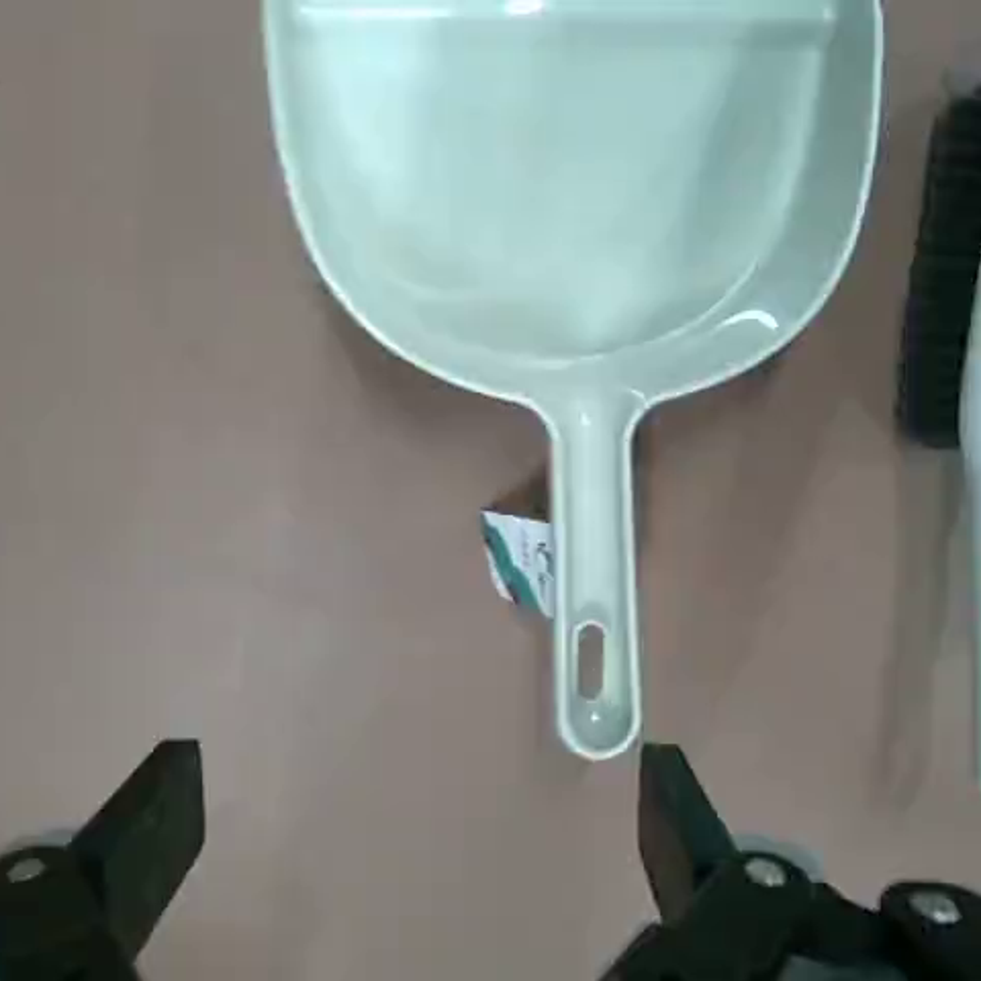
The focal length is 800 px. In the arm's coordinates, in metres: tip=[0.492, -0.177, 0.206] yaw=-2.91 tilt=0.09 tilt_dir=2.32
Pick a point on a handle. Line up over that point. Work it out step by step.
Handle: pixel (593, 428)
Spot straight below the gripper: (435, 518)
Error right in the picture ~ 0.059 m
Error up in the picture ~ 0.047 m
Picture right, in the arm's axes = (cos(yaw), sin(yaw)) = (cos(-2.91), sin(-2.91)) = (-0.973, -0.230)
Picture up, in the arm's axes = (-sin(yaw), cos(yaw)) = (0.230, -0.973)
Move = error right * picture right + error up * picture up = 0.059 * (-0.973, -0.230) + 0.047 * (0.230, -0.973) = (-0.047, -0.059) m
Goal = tip + move = (0.492, -0.177) + (-0.047, -0.059) = (0.445, -0.236) m
Length of the move = sqrt((-0.047)**2 + (-0.059)**2) = 0.075 m
Lined up before the move (within 0.02 m)? 0.075 >= 0.02, so no
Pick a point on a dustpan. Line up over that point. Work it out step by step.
Dustpan: pixel (583, 205)
Spot straight below the gripper: (435, 518)
Error right in the picture ~ 0.065 m
Error up in the picture ~ 0.135 m
Picture right, in the arm's axes = (cos(yaw), sin(yaw)) = (cos(-2.91), sin(-2.91)) = (-0.973, -0.230)
Picture up, in the arm's axes = (-sin(yaw), cos(yaw)) = (0.230, -0.973)
Move = error right * picture right + error up * picture up = 0.065 * (-0.973, -0.230) + 0.135 * (0.230, -0.973) = (-0.032, -0.146) m
Goal = tip + move = (0.492, -0.177) + (-0.032, -0.146) = (0.460, -0.323) m
Length of the move = sqrt((-0.032)**2 + (-0.146)**2) = 0.149 m
Lined up before the move (within 0.02 m)? 0.149 >= 0.02, so no
